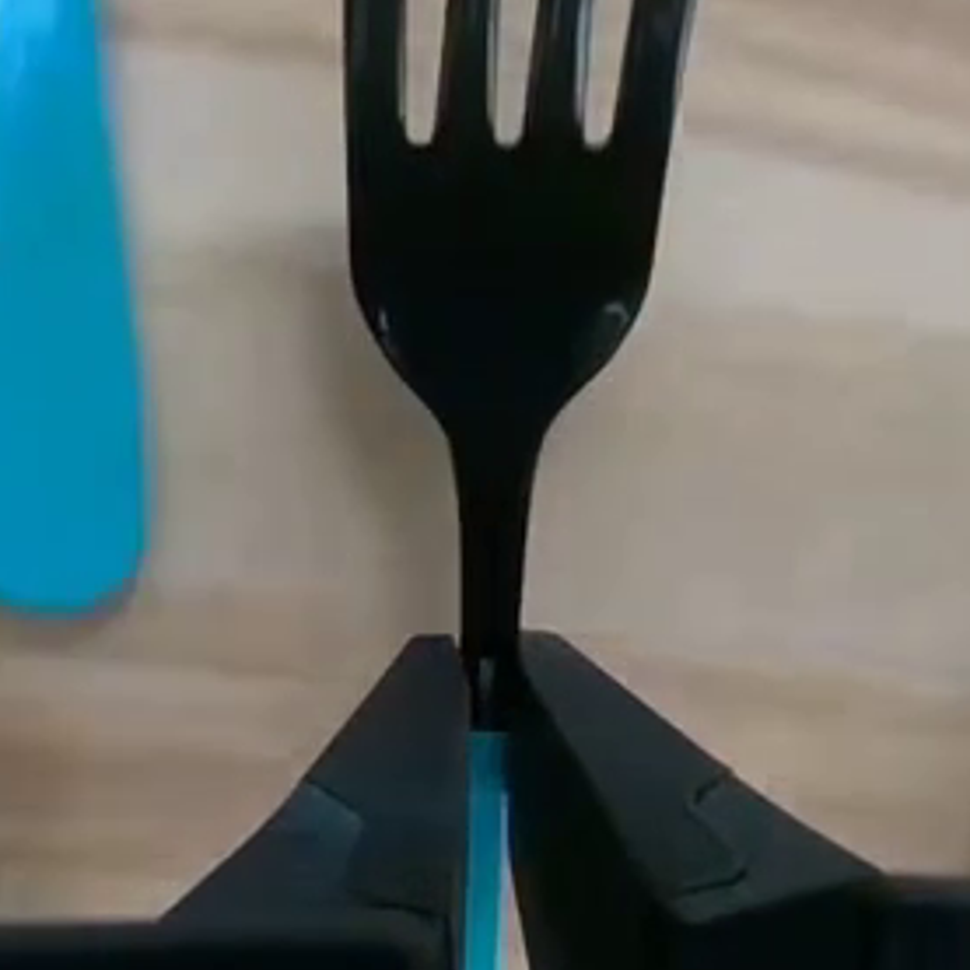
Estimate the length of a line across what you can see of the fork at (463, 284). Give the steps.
Physical size ≈ 2.4 cm
Edge pixels: (356, 281), (647, 290)
Size in pixels = sqrt((647 - 356)^2 + (290 - 281)^2) = 291 px
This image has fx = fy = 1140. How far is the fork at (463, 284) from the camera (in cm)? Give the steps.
Depth = focal length * physical size / size in pixels = 1140 * 2.4 / 291 = 9.4 cm
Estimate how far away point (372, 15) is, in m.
0.09
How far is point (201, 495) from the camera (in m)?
0.12
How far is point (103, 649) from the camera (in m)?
0.12
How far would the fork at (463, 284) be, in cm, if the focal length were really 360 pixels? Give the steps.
Depth = focal length * physical size / size in pixels = 360 * 2.4 / 291 = 3.0 cm
